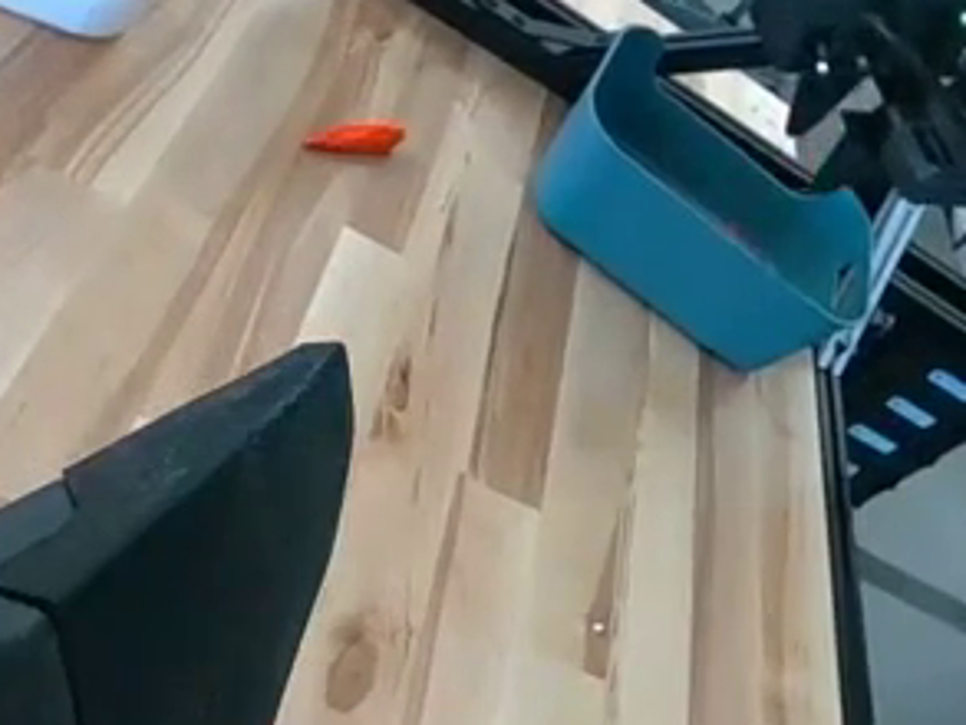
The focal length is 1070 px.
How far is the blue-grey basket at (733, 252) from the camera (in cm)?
59.3
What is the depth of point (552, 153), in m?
0.609
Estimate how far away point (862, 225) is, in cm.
70.3
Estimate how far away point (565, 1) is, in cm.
79.0
